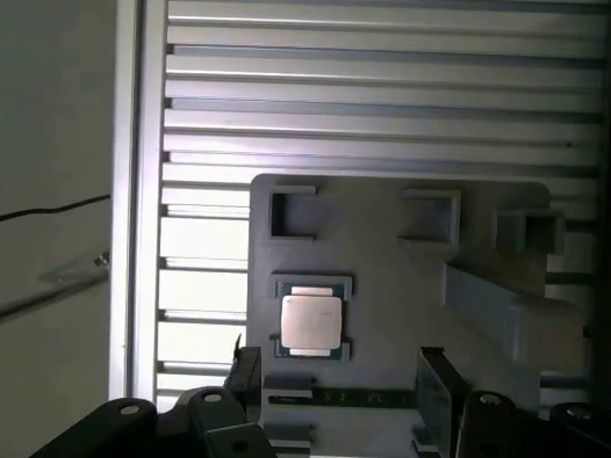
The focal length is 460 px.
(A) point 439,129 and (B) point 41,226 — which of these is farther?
(B) point 41,226

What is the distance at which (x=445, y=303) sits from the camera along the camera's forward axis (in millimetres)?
334

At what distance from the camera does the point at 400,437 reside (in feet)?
1.124

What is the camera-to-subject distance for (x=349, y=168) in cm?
33.9

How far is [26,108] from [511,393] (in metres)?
1.280

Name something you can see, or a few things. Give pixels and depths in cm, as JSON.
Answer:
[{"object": "cpu", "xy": [311, 322], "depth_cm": 32.3}, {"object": "pale grey floor", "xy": [26, 78], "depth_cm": 116.5}]

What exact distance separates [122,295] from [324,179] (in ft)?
0.571

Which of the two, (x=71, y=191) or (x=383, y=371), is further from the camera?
(x=71, y=191)

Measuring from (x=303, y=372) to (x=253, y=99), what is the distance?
206mm

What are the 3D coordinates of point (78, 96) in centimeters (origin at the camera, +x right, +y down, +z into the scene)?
(-58.4, -34.1, 116.6)

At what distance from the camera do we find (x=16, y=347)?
1197 mm

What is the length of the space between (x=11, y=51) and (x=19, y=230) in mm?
462

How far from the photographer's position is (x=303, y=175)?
1.102 ft

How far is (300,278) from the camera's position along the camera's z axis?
0.326 m

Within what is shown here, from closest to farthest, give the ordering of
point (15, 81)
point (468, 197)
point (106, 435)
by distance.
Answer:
point (106, 435) < point (468, 197) < point (15, 81)

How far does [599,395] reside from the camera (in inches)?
12.93

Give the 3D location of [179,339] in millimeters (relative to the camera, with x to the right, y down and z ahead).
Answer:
(-95, 83, 348)

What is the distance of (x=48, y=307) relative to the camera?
1190 mm
